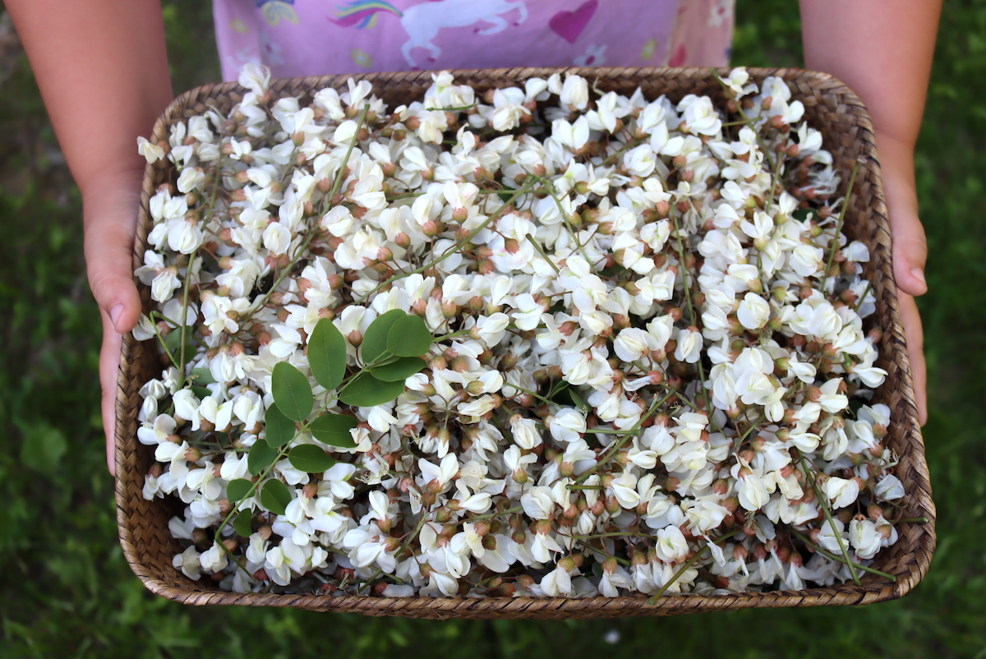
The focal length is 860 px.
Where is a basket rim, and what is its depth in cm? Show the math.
Pixel: (552, 606)
Endpoints: (120, 363), (919, 428)
Size in pixels = sqrt((919 - 120)^2 + (428 - 363)^2) = 802 px
True size ≈ 35.0 cm
Depth = focal length * true size / size in pixels = 860 * 35.0 / 802 = 37.5 cm
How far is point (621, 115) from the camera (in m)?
0.41
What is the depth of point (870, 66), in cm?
46.9
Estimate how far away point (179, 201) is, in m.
0.39
